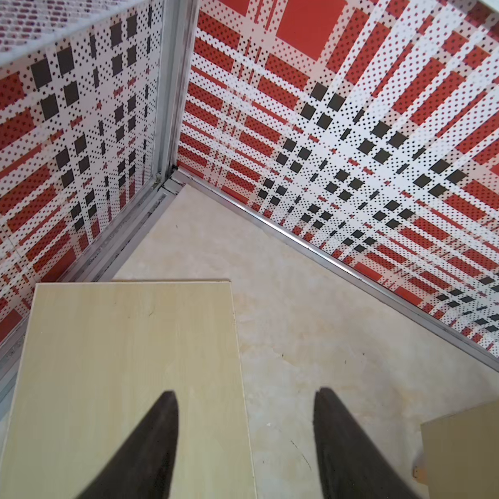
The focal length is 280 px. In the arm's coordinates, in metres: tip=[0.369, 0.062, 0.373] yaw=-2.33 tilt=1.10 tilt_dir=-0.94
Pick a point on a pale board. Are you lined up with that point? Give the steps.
Pale board: at (123, 342)
Spot straight below the gripper: (156, 441)
Gap right in the image ~ -0.068 m
Gap up in the image ~ 0.116 m
Image right, in the arm's axes = (cos(yaw), sin(yaw)) = (cos(-2.33), sin(-2.33)) = (-0.688, -0.725)
Image up, in the arm's axes = (-sin(yaw), cos(yaw)) = (0.725, -0.688)
Move = gap right * image right + gap up * image up = -0.068 * (-0.688, -0.725) + 0.116 * (0.725, -0.688) = (0.131, -0.031) m
Target = tip + move = (0.369, 0.062) + (0.131, -0.031) = (0.500, 0.031) m
Distance to move = sqrt(0.131**2 + (-0.031)**2) = 0.135 m
Lined up (within 0.02 m)? 0.135 >= 0.02, so no
